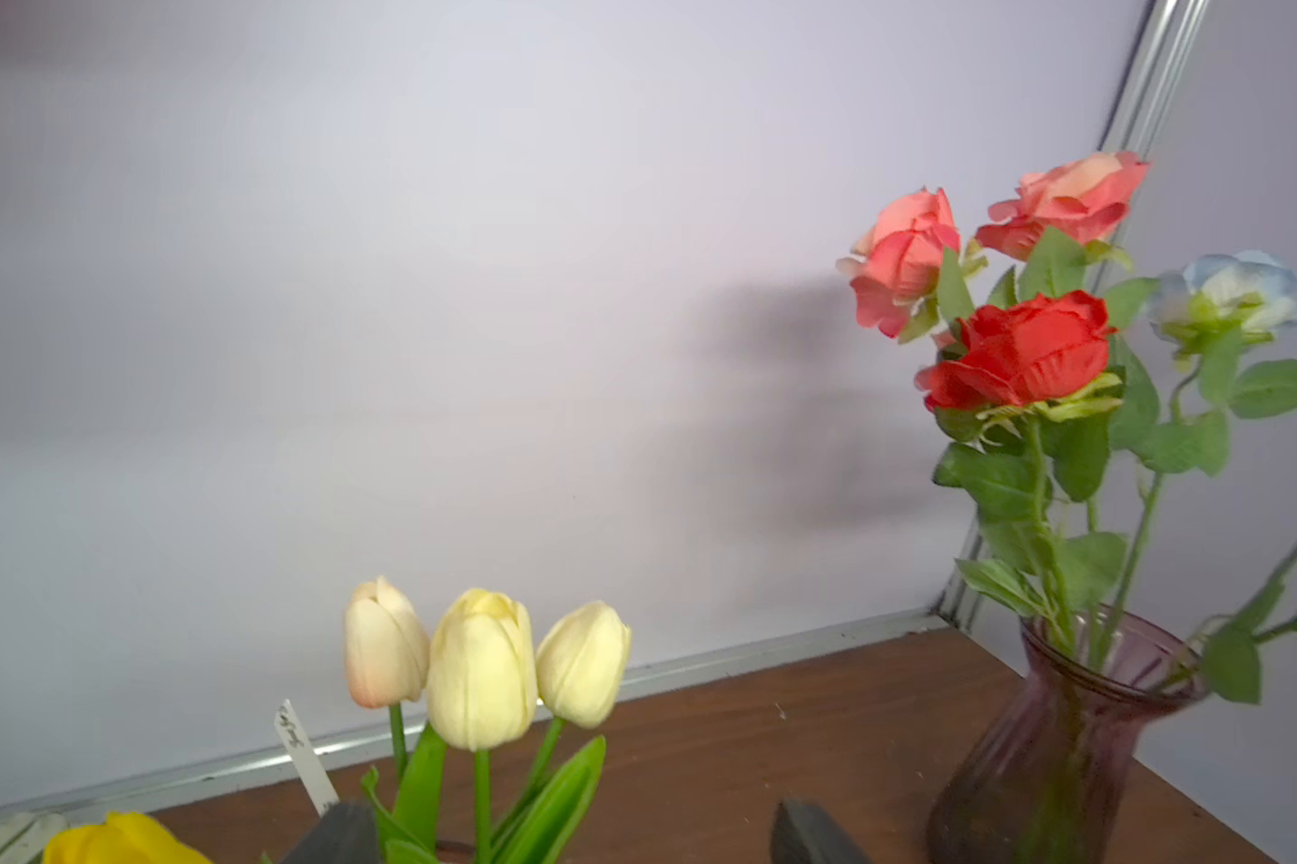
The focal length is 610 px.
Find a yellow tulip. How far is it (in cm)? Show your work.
Location: (484, 652)
Edges: (431, 670), (535, 670)
Size in pixels = 535 - 431 = 104 px
Actual size: about 3.2 cm
Depth = focal length * actual size / size in pixels = 610 * 3.2 / 104 = 18.8 cm
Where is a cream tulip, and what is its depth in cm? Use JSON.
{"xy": [387, 633], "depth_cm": 22.3}
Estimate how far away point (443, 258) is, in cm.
43.0
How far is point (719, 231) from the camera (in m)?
0.49
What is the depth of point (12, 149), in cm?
33.7
